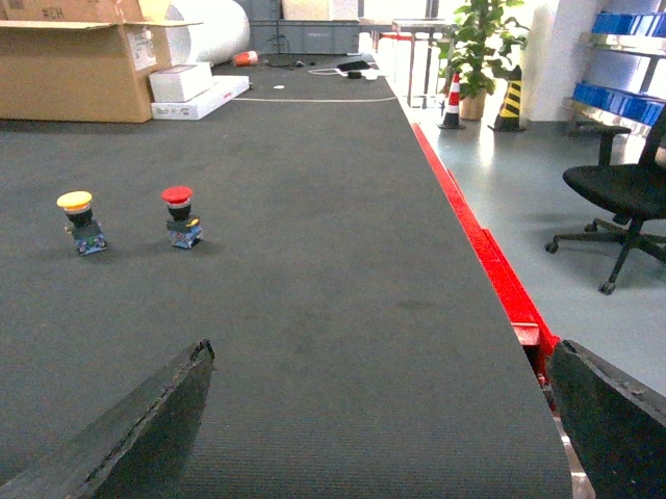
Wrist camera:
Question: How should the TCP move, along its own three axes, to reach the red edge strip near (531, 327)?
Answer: Move 19.0 centimeters right, 21.9 centimeters down and 27.4 centimeters forward.

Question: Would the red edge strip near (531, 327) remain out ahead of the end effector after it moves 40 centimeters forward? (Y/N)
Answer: N.

